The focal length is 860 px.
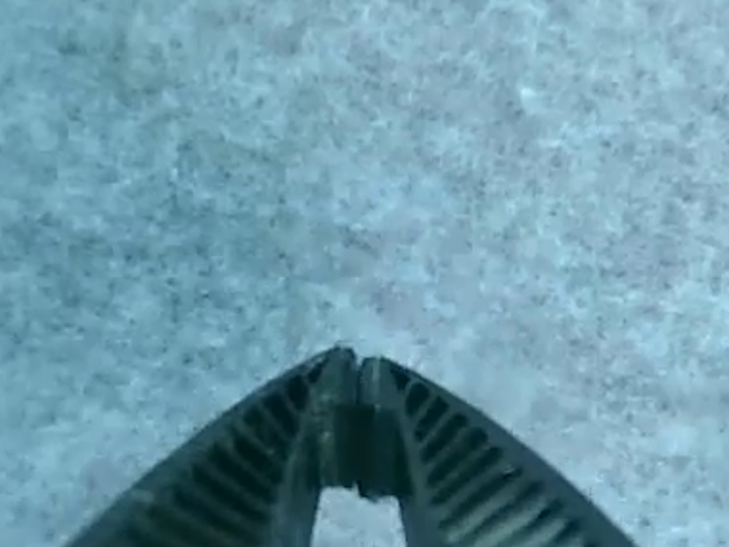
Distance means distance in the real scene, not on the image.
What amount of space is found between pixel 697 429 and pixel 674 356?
0.046ft

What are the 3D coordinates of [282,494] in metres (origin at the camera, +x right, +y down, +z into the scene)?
(-0.009, 0.025, 0.100)

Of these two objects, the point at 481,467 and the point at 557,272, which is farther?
the point at 557,272

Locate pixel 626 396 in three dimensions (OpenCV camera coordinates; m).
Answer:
(0.047, 0.022, 0.155)

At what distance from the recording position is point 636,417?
0.508 feet

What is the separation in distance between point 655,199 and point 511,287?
0.032 m

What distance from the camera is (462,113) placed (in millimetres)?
149

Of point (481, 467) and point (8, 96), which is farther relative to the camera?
point (8, 96)

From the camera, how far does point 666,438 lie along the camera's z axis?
15.6 centimetres

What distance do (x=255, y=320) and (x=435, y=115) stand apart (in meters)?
0.047

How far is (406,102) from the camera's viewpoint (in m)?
0.148

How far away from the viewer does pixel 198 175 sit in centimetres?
14.5

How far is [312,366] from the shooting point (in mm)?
120

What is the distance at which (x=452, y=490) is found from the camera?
0.099 meters

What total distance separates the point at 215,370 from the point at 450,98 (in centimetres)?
6.1

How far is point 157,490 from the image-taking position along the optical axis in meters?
0.097

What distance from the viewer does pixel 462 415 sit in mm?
112

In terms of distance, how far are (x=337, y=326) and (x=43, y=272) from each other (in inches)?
1.89

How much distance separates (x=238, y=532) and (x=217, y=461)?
0.011m

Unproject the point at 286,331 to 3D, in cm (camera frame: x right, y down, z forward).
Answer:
(-1.3, 1.0, 14.8)

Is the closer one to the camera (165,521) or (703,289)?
(165,521)
